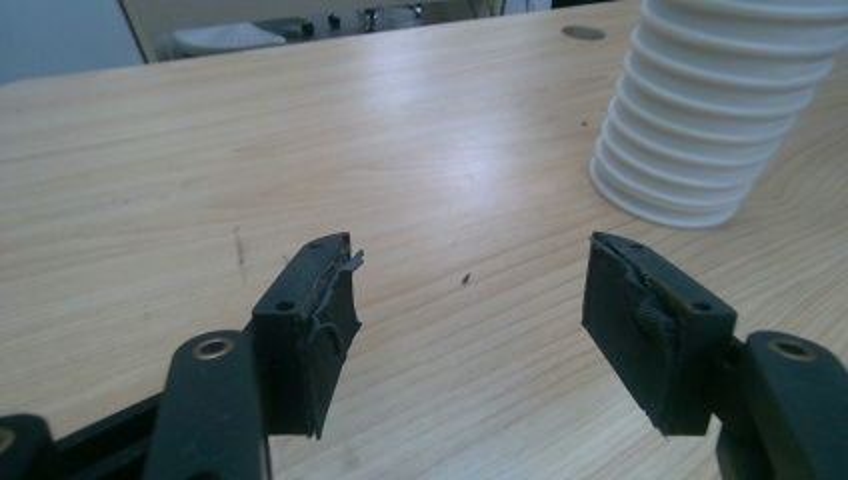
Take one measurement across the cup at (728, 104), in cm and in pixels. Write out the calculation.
Physical size ≈ 8.4 cm
Edges: (623, 70), (792, 125)
Size in the image = sqrt((792 - 623)^2 + (125 - 70)^2) = 178 px
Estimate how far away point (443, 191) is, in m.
0.263
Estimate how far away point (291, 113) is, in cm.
33.0
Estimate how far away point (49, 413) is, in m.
0.158
